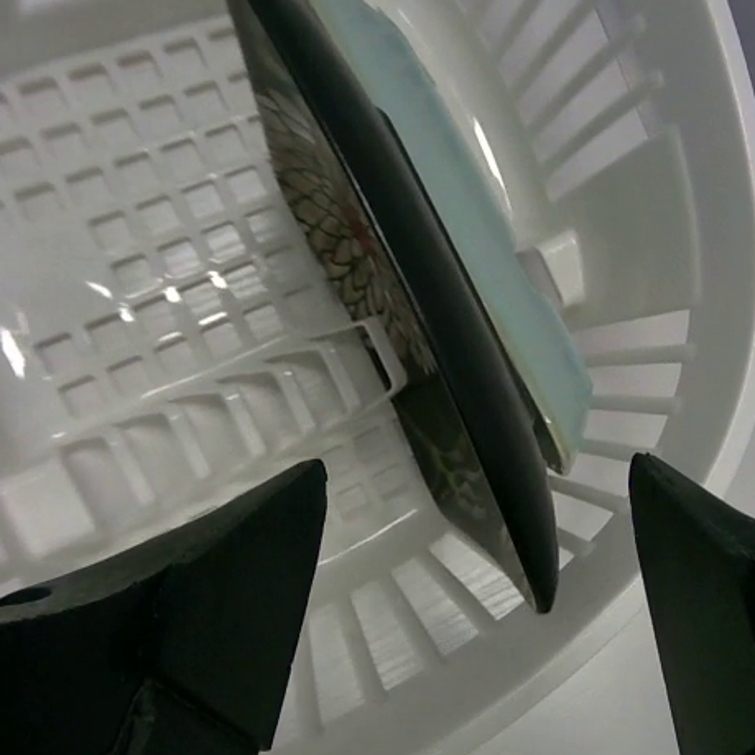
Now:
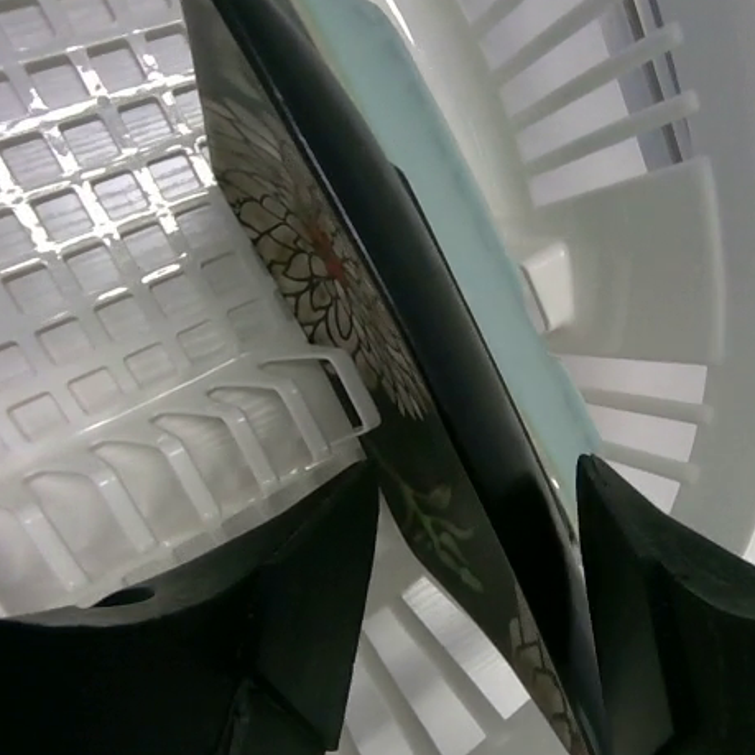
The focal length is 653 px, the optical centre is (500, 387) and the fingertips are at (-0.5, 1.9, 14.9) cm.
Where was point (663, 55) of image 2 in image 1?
[631, 45]
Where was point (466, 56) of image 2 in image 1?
[488, 80]
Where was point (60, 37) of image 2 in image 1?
[166, 82]
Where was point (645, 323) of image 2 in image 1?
[640, 285]
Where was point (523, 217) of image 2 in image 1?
[542, 217]
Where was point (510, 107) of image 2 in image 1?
[525, 118]
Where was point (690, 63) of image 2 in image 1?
[653, 47]
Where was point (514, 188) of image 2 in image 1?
[534, 193]
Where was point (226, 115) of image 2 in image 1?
[272, 108]
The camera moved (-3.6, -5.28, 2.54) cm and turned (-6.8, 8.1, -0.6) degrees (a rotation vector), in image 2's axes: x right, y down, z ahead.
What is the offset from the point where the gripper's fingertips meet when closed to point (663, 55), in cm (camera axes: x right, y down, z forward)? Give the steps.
Match in image 1: (631, 45)
Lens distortion: small
Without the rotation = (631, 45) rotated by (6.8, -8.1, 0.6) degrees = (547, -52)
Disparity in x = 547 - 663 = -116 px
Pixels from centre = 547 - 500 = 47 px
Depth = (focal length × move right - pixels from centre × move ahead) / disparity = (653 × (-3.6) - 47 × 2.54) / (-116) = (-2350.8 - 119.38) / (-116) = -2470.18 / (-116) = 21.3 cm
Right of the camera ≈ 5.4 cm
Down from the camera ≈ -11.0 cm
Offset = (right, down, depth) - fingertips = (5.4, -11.0, 21.3) - (-0.5, 1.9, 14.9) = (5.9, -12.9, 6.4) cm
Would closing now pinch that exact spot? no
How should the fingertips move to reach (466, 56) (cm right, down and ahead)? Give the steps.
Match in image 1: (488, 80)
Lens distortion: small
Without the rotation = (488, 80) rotated by (6.8, -8.1, 0.6) degrees = (395, -26)
Disparity in y = -26 - 56 = -82 px
Pixels from centre = -26 - 387 = -413 px
Depth = (focal length × move down - pixels from centre × move ahead) / disparity = (653 × (-5.28) - (-413) × 2.54) / (-82) = (-3447.84 - (-1049.02)) / (-82) = -2398.82 / (-82) = 29.3 cm
Right of the camera ≈ -1.5 cm
Down from the camera ≈ -15.0 cm
Offset = (right, down, depth) - fingertips = (-1.5, -15.0, 29.3) - (-0.5, 1.9, 14.9) = (-1.0, -16.9, 14.4) cm
Would closing now pinch that exact spot? no
